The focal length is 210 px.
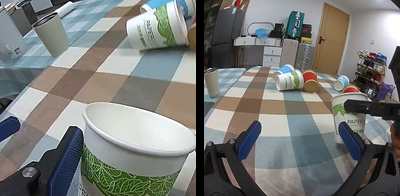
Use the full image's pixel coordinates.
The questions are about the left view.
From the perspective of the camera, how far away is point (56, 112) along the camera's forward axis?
11.95 inches

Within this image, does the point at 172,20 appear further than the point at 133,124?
Yes

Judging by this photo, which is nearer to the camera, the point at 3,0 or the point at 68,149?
the point at 68,149

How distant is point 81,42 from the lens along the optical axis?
0.45 meters

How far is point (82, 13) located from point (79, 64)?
2.122ft

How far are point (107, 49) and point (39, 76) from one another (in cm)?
15.4

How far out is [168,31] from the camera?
258 millimetres

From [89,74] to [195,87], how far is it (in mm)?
178

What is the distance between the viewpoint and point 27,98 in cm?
37.4

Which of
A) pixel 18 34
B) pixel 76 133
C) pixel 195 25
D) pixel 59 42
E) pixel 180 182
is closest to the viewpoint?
pixel 76 133

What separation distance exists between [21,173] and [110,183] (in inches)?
1.63

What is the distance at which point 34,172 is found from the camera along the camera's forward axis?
80 mm

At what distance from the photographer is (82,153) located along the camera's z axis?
0.11 meters

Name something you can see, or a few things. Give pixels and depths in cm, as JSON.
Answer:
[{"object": "white appliance", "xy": [2, 36], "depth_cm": 76.8}]

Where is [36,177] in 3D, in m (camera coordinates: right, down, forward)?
(-0.026, 0.032, 0.078)

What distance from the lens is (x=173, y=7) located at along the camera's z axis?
24.6 cm

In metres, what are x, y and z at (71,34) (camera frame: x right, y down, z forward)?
(-0.107, -0.241, 0.766)

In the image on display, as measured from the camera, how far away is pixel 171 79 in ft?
0.81
